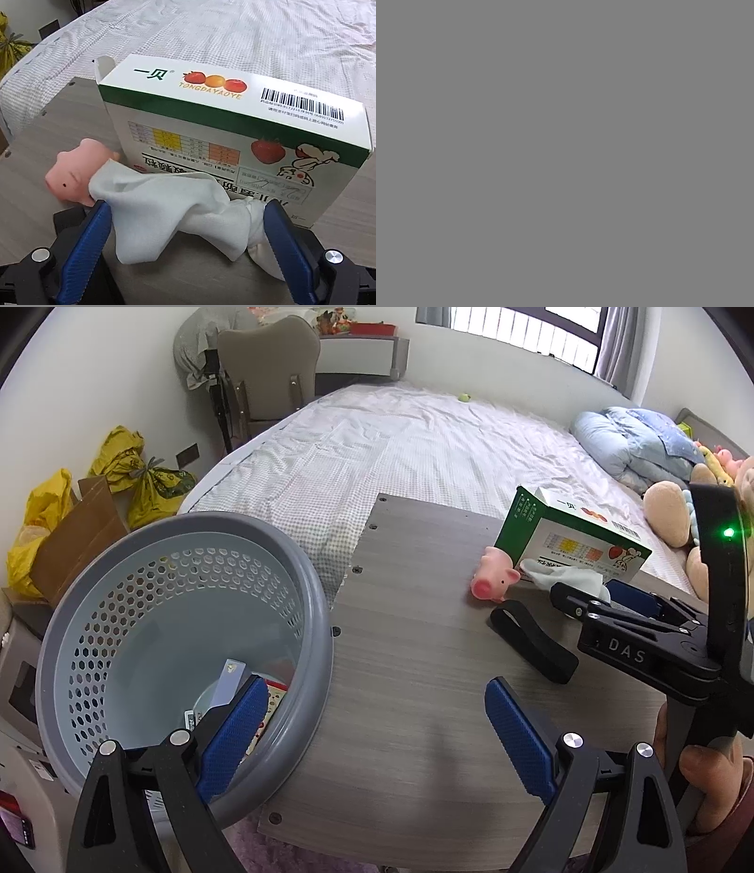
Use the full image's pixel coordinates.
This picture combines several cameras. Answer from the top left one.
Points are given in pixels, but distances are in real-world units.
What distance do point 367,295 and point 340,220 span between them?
0.306 ft

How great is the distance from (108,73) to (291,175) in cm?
10.3

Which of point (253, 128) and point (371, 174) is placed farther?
point (371, 174)

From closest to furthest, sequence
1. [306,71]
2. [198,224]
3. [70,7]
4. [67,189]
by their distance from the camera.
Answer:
1. [198,224]
2. [67,189]
3. [306,71]
4. [70,7]

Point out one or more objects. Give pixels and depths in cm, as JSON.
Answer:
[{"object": "crumpled white tissue", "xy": [186, 214], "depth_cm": 11.3}, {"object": "green-and-white medicine box", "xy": [227, 129], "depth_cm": 10.3}, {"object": "pink pig toy", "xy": [71, 178], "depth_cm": 13.9}]

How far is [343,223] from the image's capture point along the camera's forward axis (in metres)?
0.139

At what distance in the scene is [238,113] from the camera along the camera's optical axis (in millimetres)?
95

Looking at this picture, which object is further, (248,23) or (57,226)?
(248,23)

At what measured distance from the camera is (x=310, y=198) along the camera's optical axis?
0.370ft

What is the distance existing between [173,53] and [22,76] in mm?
338

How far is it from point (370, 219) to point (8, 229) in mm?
260

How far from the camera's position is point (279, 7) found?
2.027ft

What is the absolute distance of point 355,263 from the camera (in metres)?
0.121

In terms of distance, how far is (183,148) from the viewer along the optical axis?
0.125 metres

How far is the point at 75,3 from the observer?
1.193 meters

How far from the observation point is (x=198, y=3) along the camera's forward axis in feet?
2.076

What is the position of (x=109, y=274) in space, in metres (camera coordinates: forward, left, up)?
(0.121, 0.043, -0.067)

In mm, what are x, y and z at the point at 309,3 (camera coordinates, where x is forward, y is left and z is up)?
(664, -410, 495)
